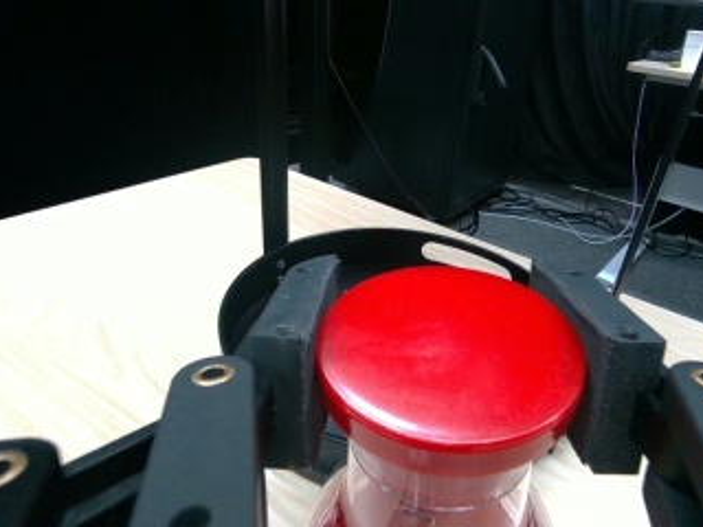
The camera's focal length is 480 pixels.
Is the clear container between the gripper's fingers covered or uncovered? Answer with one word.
Covered
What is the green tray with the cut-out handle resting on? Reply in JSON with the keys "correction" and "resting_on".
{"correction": "The tray is black, not green", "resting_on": "a light wooden table"}
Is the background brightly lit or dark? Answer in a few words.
Mostly dark
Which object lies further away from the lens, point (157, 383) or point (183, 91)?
Point (183, 91) is more distant.
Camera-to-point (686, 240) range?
It's 1.87 meters away.
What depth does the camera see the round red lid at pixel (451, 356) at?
Depth: 0.07 meters.
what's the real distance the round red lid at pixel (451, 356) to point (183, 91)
They're about 1.51 meters apart.
